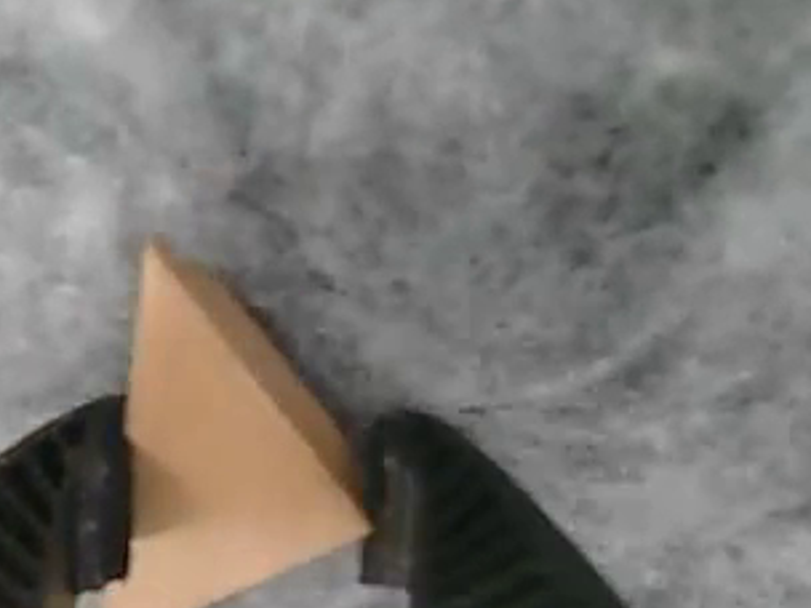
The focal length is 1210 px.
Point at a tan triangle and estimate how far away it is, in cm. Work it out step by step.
Position in the image: (241, 460)
Edges: (132, 443), (350, 467)
Apparent span = √((350 - 132)² + (467 - 443)²) = 219 px
Real span ≈ 2.0 cm
Distance = focal length × real span / apparent span = 1210 × 2.0 / 219 = 11.1 cm
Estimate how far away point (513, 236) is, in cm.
10.8
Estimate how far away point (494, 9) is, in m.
0.10
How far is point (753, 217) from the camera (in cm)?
10.6
